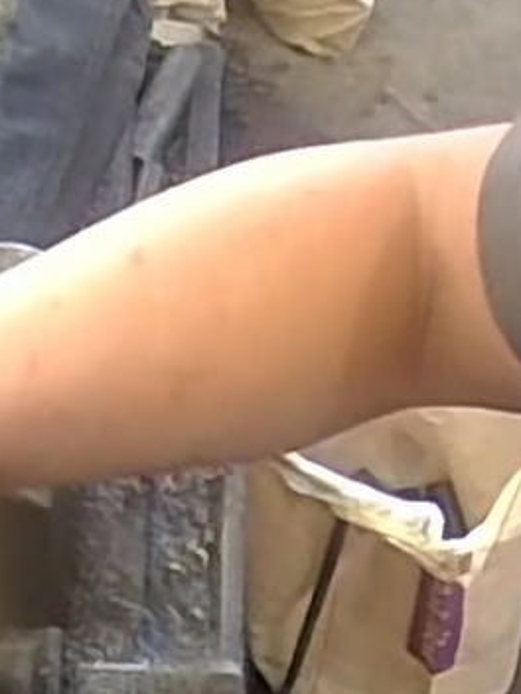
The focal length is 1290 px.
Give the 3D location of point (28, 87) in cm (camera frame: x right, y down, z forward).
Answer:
(-14.7, -16.3, 83.1)

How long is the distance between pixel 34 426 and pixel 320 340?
8.6 cm

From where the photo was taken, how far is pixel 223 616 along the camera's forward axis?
59.7cm

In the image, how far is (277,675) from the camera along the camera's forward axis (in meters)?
1.326

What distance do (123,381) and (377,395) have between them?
0.266ft

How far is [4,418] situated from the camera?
35.4 centimetres

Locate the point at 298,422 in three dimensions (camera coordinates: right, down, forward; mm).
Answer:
(11, 23, 390)

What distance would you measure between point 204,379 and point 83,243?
0.057m

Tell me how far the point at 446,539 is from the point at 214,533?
46.9 centimetres

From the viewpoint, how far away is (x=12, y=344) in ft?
1.158

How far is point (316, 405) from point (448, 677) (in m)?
0.888

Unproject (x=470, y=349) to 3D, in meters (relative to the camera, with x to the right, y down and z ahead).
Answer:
(0.061, 0.001, 0.385)

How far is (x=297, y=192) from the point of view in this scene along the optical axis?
0.379 m

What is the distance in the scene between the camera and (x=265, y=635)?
1.299 meters

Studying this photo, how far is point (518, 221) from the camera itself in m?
0.326

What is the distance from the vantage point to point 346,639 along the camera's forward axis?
1.250 meters

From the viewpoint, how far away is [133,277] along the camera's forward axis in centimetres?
36.4
